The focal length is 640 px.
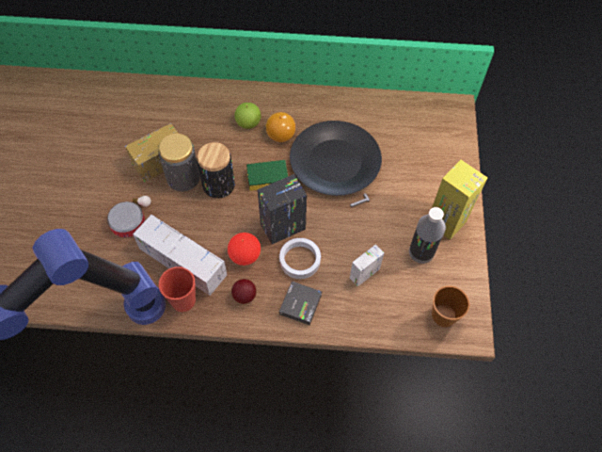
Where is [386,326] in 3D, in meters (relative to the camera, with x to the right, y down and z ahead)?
(0.191, 0.225, 1.435)

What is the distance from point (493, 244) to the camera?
239.0 cm

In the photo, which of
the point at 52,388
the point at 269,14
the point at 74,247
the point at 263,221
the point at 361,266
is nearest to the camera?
the point at 74,247

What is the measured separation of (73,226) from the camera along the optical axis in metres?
1.553

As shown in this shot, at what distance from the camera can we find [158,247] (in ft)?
4.741

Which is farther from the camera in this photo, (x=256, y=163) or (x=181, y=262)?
(x=256, y=163)

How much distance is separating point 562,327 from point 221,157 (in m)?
1.415

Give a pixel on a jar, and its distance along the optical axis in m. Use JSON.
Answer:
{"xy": [215, 169], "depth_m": 1.490}

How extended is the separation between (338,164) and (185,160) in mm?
393

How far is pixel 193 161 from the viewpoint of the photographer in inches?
60.31

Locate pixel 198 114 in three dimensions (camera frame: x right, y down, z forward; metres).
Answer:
(-0.278, -0.301, 1.729)

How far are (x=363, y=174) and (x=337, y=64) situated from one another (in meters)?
0.319

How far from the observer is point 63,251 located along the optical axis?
1083 mm

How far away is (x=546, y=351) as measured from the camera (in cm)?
218.6

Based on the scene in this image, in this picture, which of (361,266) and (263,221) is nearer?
(361,266)

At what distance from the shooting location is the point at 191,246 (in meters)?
1.447

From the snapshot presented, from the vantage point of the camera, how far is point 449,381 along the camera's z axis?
6.991 ft

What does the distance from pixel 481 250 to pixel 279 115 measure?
1.979 feet
